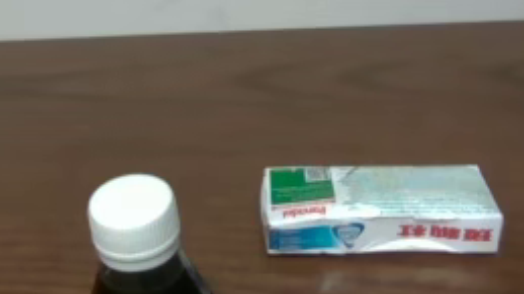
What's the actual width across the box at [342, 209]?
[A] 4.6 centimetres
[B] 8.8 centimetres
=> A
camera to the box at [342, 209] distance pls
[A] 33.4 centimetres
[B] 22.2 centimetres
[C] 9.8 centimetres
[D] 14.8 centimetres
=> A
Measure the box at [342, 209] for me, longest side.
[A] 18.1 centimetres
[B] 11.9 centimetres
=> B
